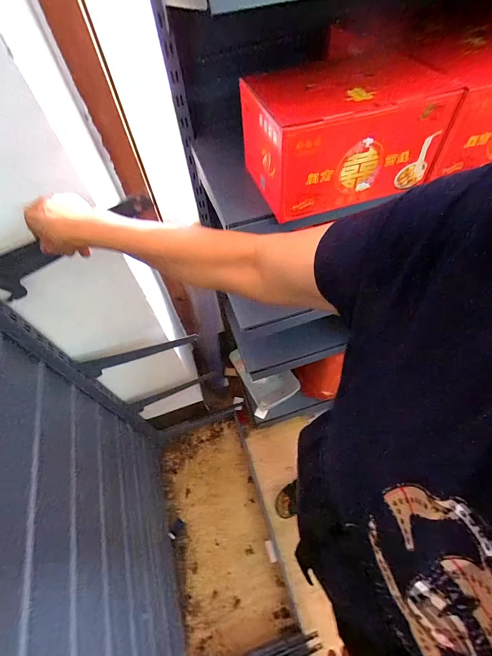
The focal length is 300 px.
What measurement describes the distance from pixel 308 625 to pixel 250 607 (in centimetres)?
22.3

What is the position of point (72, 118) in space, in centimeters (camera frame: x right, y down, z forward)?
(-33.0, -39.8, 56.9)

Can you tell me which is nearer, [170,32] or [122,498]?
[170,32]

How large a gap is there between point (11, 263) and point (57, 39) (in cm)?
37.4

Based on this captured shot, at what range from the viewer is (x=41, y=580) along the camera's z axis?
662 mm

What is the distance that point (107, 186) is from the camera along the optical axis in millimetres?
670

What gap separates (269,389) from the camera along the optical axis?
1.329 metres

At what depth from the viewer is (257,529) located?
122.3 centimetres

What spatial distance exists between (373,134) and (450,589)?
0.490 meters

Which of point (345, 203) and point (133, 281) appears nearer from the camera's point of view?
point (345, 203)

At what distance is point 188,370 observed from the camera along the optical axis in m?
1.034

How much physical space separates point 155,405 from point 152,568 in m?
0.591

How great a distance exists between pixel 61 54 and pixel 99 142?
0.145 meters

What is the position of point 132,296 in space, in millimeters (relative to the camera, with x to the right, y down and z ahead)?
(-263, -72, 694)

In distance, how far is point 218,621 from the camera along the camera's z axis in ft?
3.486

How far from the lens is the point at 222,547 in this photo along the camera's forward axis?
1193 mm

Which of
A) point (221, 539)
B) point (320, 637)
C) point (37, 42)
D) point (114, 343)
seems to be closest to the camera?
point (37, 42)

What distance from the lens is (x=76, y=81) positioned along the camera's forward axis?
553mm

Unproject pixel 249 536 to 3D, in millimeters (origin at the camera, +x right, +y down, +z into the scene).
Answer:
(15, 846, 1214)

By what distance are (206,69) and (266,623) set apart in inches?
63.88

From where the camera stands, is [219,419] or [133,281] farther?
[219,419]

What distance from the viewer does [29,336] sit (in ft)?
2.071

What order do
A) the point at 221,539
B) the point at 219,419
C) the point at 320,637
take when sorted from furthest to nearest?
the point at 219,419 → the point at 221,539 → the point at 320,637
